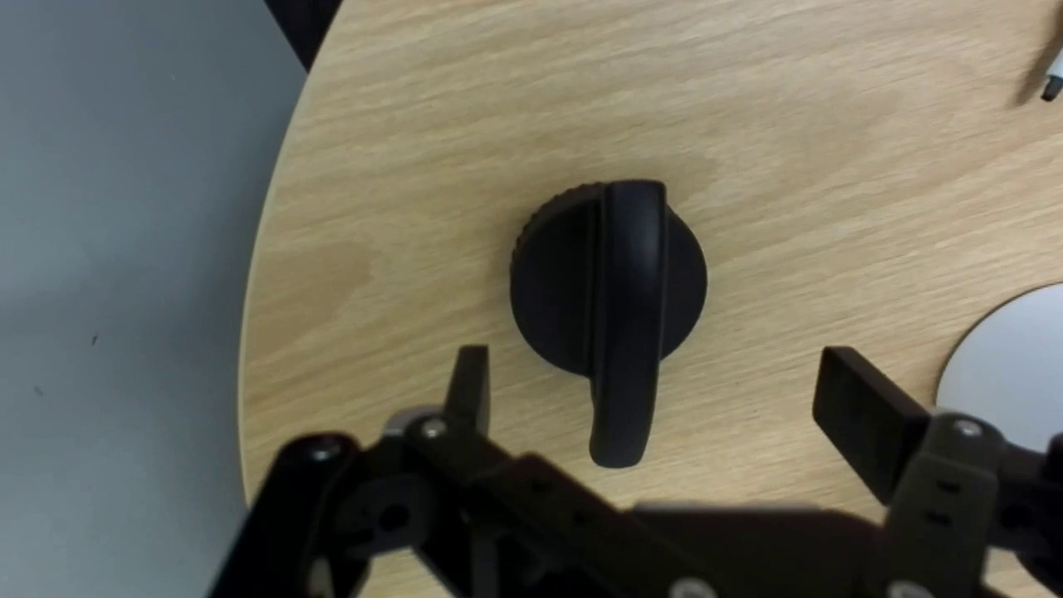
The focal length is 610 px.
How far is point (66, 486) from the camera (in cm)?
26.0
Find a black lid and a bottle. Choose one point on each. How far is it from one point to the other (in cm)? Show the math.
Black lid: pixel (629, 281), depth ≈ 16.7 cm
Bottle: pixel (1018, 365), depth ≈ 22.7 cm
Difference across the image ≈ 15.7 cm
Depth difference = 22.7 − 16.7 = 6.0 cm
Straight-line distance = √(difference across the image² + depth difference²) = √(15.7² + 6.0²) = 16.8 cm
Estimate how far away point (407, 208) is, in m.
0.21
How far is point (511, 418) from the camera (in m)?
0.25
